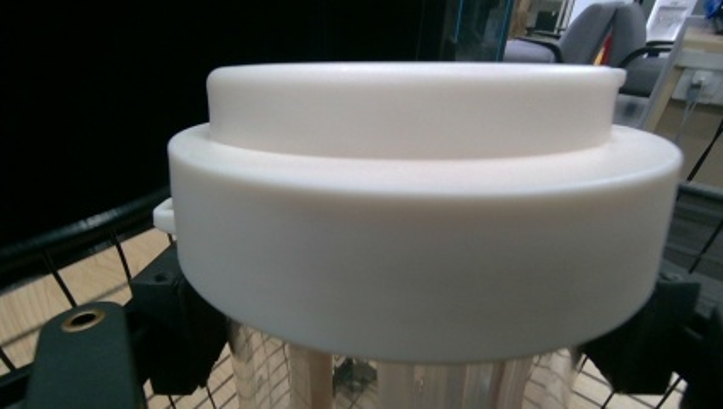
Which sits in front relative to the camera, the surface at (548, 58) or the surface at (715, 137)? The surface at (715, 137) is nearer the lens.
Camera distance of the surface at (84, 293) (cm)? It's about 29.6 centimeters away.
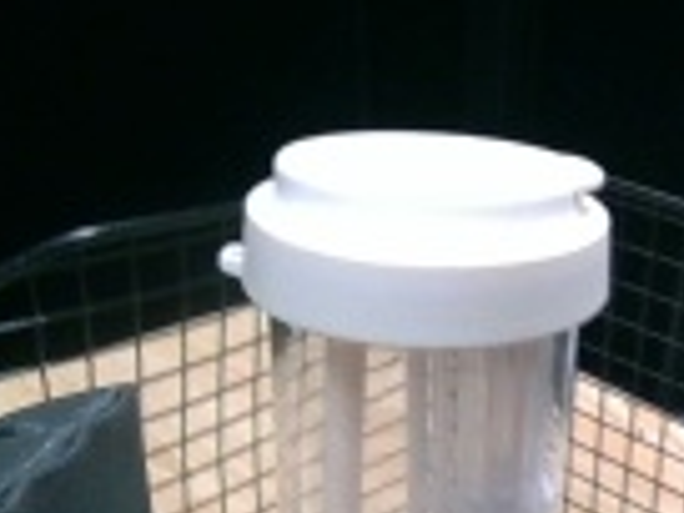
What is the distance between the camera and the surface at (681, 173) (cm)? The surface at (681, 173) sits about 138.0 centimeters away.
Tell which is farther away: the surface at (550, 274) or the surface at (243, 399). The surface at (243, 399) is more distant.
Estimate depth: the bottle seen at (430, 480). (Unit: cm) 24.5 centimeters from the camera.
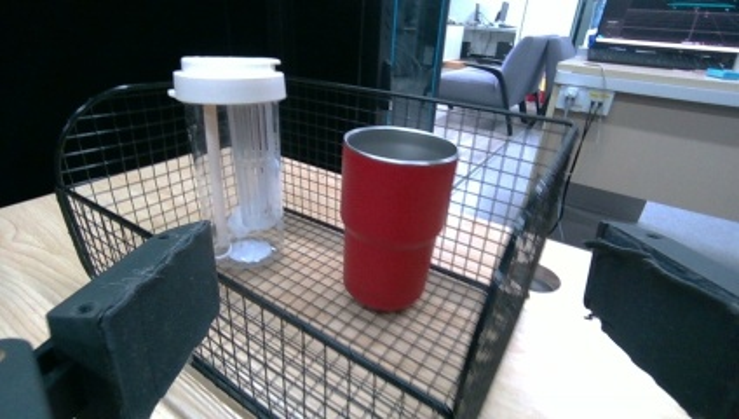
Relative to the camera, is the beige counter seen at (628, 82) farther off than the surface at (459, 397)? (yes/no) Yes
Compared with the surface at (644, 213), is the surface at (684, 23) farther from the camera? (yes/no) No
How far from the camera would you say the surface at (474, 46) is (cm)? The depth is 513.6 centimeters.
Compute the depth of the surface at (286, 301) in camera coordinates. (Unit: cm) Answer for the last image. Estimated at 32.2 centimeters.
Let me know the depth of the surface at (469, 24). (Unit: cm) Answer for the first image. About 133.1 centimeters.
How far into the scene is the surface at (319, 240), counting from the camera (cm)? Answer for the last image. 41.5 centimeters from the camera.
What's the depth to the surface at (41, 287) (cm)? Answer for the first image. It's 28.5 centimeters away.
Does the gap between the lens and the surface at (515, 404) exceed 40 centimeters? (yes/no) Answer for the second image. No
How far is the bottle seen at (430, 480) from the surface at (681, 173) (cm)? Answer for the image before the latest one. My estimate is 122.0 centimeters.
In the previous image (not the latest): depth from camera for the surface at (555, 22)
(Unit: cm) About 148.2 centimeters.
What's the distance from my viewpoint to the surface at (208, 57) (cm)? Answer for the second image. Roughly 132.1 centimeters.
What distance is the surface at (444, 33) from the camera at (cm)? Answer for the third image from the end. Around 115.1 centimeters.
